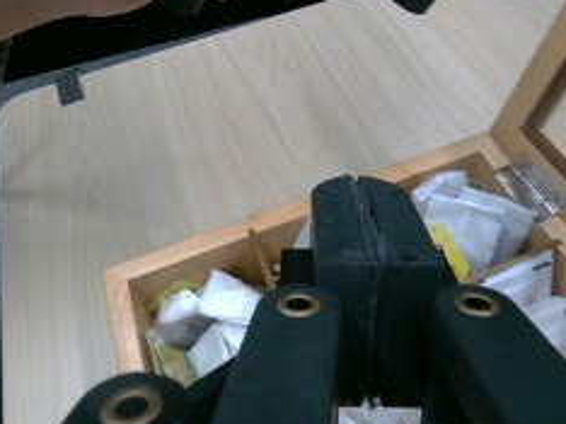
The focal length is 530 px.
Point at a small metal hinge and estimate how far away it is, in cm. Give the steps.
Pixel: (533, 187)
Edges: (510, 166), (558, 214)
Span in pixels = sqrt((558 - 510)^2 + (214 - 166)^2) = 68 px
Actual span: about 3.6 cm
Depth = focal length * actual span / span in pixels = 530 * 3.6 / 68 = 28.1 cm
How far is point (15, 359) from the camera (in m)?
0.323
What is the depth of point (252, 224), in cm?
28.1
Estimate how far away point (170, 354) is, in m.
0.262
